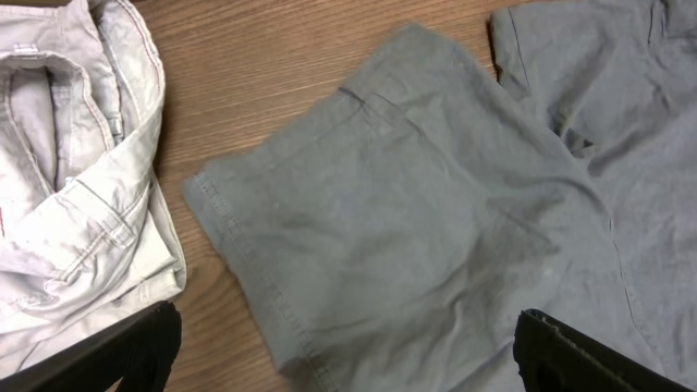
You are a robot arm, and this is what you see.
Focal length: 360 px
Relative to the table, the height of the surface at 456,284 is 0 inches.
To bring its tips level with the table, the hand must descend 8 inches.
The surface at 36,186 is 2 inches above the table.
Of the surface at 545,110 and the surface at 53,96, the surface at 545,110 is lower.
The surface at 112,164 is 3 inches above the table.
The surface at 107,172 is 3 inches above the table.
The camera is 12 inches above the table.
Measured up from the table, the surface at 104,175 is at 3 inches.
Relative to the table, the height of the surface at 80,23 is 2 inches.
